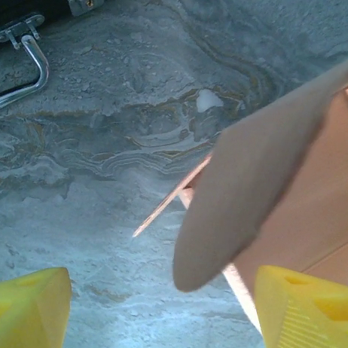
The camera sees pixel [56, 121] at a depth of 22.1 centimeters.
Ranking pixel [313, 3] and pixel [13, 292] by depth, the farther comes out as pixel [313, 3].
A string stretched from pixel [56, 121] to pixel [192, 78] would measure 11.3 centimeters.
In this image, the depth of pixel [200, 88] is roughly 23.8 centimeters.
